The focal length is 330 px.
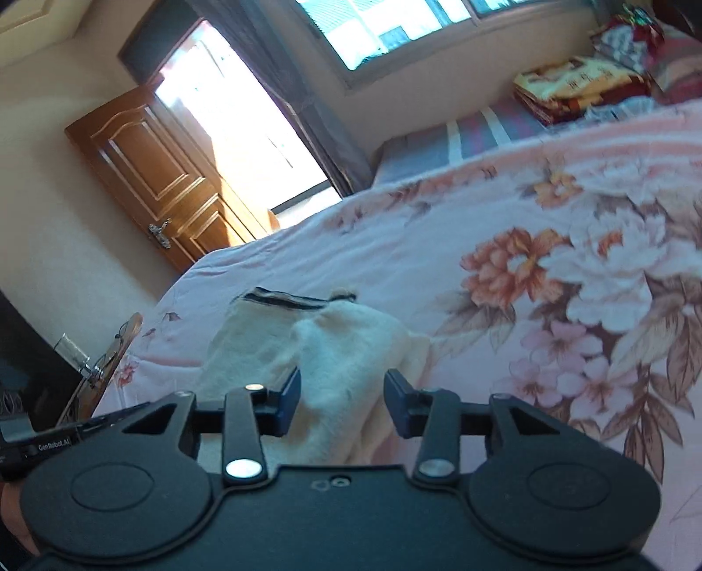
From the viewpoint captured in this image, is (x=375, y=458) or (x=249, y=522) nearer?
(x=249, y=522)

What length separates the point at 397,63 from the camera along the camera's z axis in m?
1.39

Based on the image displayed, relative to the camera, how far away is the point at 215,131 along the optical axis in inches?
86.34

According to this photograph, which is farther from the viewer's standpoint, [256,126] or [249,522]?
[256,126]

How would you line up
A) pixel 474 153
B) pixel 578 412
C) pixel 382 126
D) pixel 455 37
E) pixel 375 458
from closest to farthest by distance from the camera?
pixel 578 412 → pixel 375 458 → pixel 474 153 → pixel 455 37 → pixel 382 126

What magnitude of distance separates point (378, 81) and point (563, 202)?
1.66 meters

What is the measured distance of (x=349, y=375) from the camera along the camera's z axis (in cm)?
19.4

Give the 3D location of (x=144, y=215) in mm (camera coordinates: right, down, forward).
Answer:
(-1215, -510, 1692)

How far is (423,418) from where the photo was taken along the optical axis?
0.332 feet

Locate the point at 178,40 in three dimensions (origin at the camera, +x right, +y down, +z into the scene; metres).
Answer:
(-1.075, -1.690, 1.426)

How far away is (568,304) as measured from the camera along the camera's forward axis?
0.587ft

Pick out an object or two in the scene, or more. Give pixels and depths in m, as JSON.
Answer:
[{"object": "garment", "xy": [342, 347], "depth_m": 0.224}, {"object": "striped hem", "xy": [285, 301], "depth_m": 0.314}, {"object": "bedspread", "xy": [549, 286], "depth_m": 0.199}, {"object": "wooden door", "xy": [162, 176], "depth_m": 1.797}]

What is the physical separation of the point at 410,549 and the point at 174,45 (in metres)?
2.49

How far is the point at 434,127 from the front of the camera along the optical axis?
5.005ft

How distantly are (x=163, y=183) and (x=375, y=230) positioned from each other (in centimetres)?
195.9

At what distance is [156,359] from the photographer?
1.627 feet

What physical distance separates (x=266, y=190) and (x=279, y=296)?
286.3cm

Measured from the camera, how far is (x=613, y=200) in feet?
0.66
